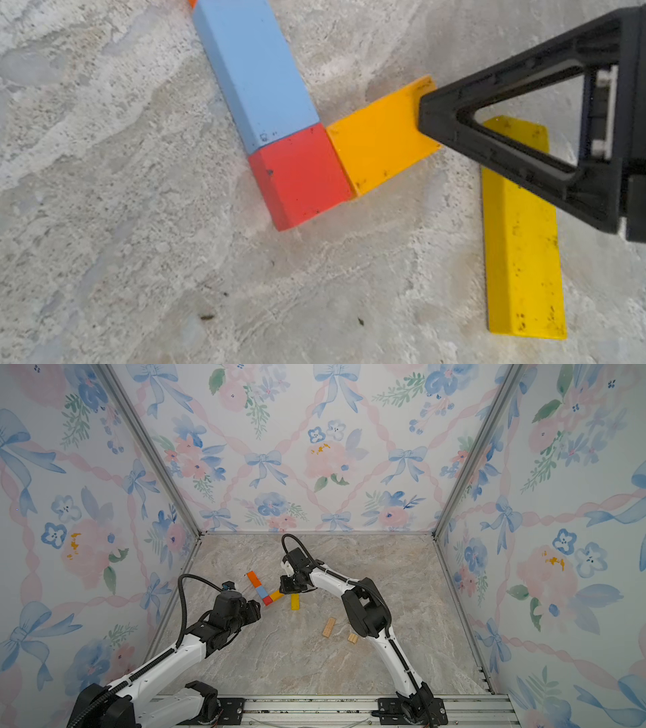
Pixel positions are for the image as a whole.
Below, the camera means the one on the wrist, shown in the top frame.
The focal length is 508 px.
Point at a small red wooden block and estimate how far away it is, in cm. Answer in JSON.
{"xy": [300, 173], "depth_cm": 19.1}
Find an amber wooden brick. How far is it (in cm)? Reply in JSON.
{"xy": [378, 136], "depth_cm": 20.8}
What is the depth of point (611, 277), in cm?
25.1
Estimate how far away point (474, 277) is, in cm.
22.4
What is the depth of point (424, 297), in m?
0.21
